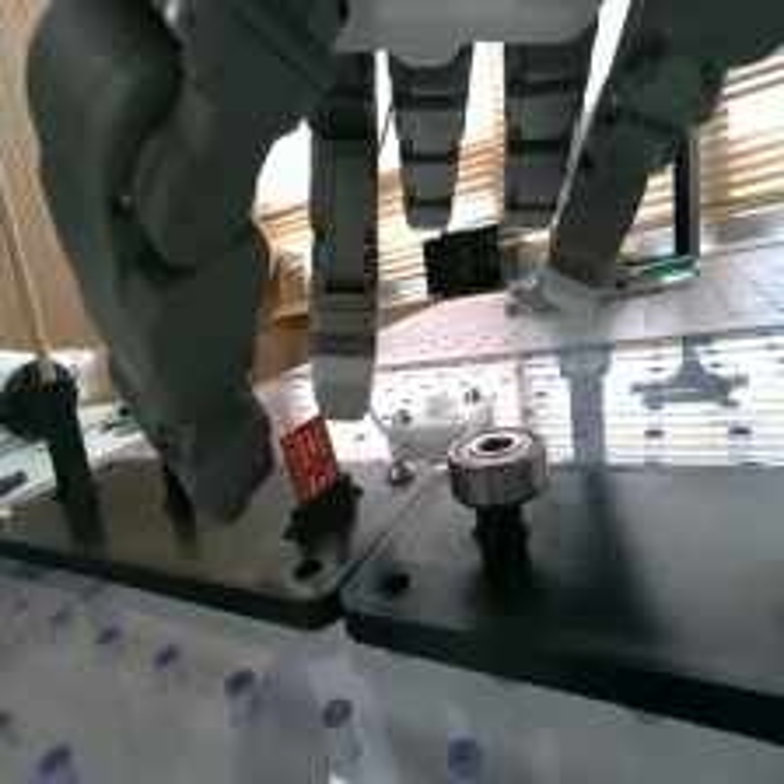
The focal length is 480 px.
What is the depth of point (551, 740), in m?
0.077
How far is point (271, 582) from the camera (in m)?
0.121
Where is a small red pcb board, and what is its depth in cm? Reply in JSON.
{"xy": [309, 449], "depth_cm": 14.8}
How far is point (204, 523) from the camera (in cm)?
16.1
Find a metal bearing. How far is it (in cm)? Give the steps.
Position in the image: (498, 467)
Edge pixels: (449, 467), (547, 467)
Apparent size = 547 - 449 = 98 px
True size ~ 2.3 cm
Distance = focal length * true size / apparent size = 480 * 2.3 / 98 = 11.3 cm
